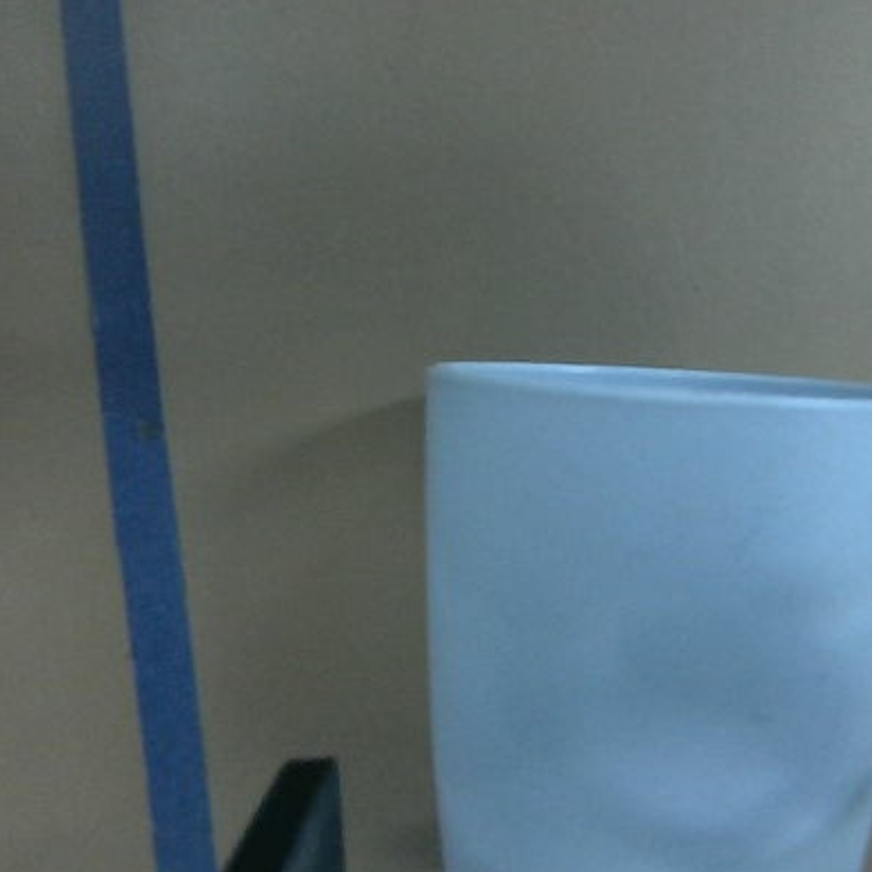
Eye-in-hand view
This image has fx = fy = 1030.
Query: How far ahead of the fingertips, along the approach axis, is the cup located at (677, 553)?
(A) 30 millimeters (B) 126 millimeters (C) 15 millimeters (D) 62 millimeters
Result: (C) 15 millimeters
